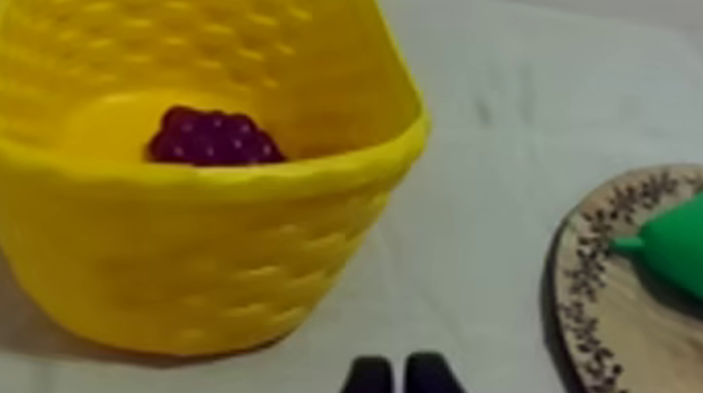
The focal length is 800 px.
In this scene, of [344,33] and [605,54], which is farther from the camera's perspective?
[605,54]

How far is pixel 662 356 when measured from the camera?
0.388m

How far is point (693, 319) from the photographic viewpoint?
417 mm

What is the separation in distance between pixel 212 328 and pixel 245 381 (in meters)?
0.032

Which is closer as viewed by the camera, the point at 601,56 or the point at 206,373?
the point at 206,373

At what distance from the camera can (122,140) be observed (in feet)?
1.466

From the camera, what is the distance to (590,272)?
1.391 feet

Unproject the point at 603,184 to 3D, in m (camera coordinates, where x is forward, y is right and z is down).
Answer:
(0.487, 0.159, -0.008)

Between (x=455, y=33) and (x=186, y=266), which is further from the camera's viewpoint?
(x=455, y=33)

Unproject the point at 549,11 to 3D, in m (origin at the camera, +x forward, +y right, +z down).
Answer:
(0.717, 0.185, -0.174)

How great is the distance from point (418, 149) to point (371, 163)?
26 millimetres

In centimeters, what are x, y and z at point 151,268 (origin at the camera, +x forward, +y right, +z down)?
(29.0, -7.5, 2.7)

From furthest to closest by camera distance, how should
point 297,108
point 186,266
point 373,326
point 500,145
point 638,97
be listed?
point 638,97 → point 500,145 → point 297,108 → point 373,326 → point 186,266

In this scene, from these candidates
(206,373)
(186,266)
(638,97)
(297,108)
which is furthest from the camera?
(638,97)

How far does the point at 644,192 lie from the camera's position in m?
0.492

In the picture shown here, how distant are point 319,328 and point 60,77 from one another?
0.213 meters

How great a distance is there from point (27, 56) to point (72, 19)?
0.046 m

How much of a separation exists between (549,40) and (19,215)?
506 millimetres

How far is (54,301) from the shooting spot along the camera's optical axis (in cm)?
31.4

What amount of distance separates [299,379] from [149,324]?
7.3 centimetres

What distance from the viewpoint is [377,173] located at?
293 mm

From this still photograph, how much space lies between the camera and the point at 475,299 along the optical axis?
0.404 metres

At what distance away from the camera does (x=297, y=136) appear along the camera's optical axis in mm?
458
